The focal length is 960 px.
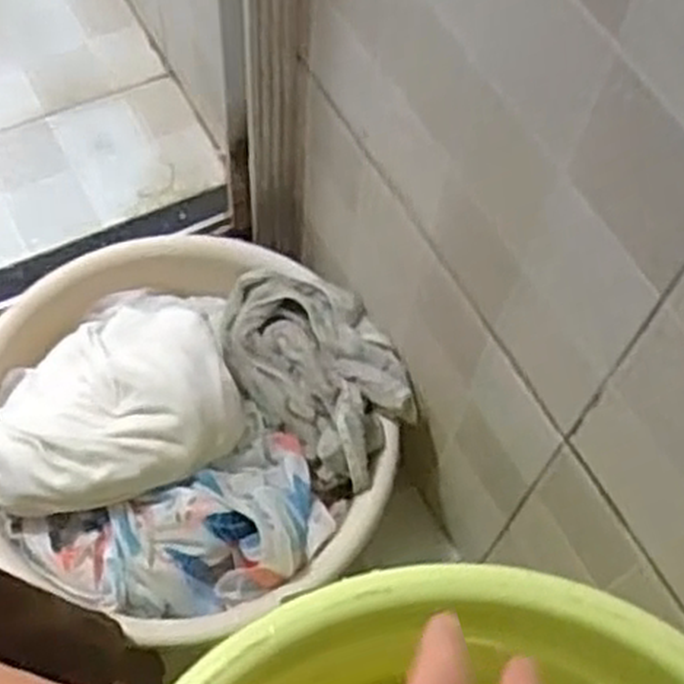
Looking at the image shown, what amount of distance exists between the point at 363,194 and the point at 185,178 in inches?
10.34

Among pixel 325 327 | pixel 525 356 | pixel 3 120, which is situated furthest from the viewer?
pixel 3 120

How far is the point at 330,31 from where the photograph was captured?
592mm

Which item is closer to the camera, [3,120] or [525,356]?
[525,356]

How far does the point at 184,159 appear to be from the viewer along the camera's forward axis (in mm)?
950

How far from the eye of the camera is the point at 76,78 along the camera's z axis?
3.256 ft

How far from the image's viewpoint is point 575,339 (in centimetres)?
49.0

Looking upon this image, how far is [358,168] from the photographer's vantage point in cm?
74.0

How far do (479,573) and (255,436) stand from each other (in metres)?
0.281

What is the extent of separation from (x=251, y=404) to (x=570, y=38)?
397 millimetres

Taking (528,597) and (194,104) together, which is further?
(194,104)

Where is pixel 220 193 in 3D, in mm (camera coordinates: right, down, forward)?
(-115, -141, 914)

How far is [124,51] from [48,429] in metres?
0.515

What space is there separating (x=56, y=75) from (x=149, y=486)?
0.529m

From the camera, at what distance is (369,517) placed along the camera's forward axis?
687 mm

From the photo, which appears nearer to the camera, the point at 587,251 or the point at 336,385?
the point at 587,251

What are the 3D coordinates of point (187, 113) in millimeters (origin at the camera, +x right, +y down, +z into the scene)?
(-156, -232, 980)

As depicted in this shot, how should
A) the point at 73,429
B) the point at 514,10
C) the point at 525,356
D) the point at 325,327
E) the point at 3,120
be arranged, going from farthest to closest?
the point at 3,120 → the point at 325,327 → the point at 73,429 → the point at 525,356 → the point at 514,10

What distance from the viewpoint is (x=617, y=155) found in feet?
1.302

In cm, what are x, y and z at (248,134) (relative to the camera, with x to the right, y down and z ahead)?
(-7.4, -16.5, 76.9)

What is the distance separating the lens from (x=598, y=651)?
456 millimetres

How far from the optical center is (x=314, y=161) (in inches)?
29.83

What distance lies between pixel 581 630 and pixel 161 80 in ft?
2.437
